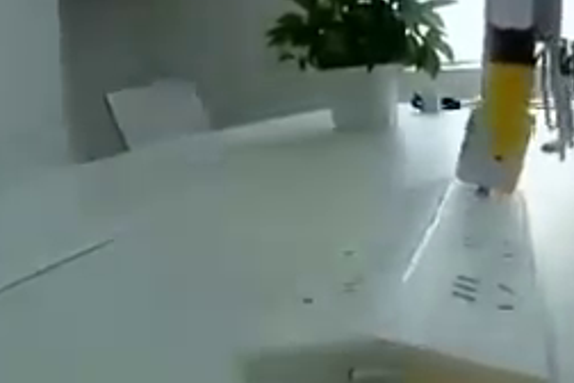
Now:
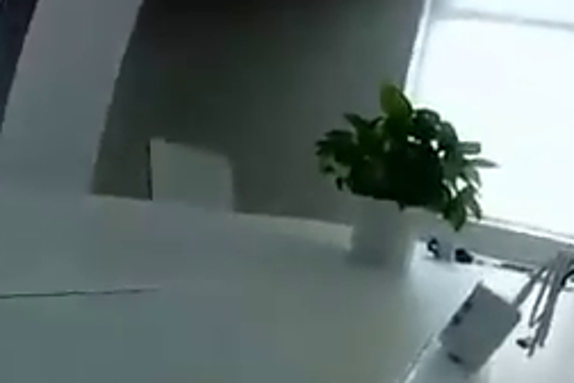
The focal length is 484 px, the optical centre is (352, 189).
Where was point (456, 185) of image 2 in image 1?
[420, 32]
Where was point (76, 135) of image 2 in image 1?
[40, 124]
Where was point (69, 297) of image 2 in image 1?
[43, 273]
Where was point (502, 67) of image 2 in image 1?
out of view
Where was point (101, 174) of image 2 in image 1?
[78, 145]
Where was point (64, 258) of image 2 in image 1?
[37, 237]
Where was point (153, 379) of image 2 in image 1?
[137, 325]
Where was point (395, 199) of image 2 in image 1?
[362, 63]
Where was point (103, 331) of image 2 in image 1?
[80, 294]
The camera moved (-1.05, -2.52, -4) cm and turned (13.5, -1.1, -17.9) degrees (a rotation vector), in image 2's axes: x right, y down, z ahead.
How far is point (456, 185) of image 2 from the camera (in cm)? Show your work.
Match in image 1: (420, 32)
Lens distortion: too large to triangulate
Estimated depth ≈ 96.5 cm
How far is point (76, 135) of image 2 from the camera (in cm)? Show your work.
Match in image 1: (40, 124)
Lens distortion: too large to triangulate
Estimated depth ≈ 239.6 cm
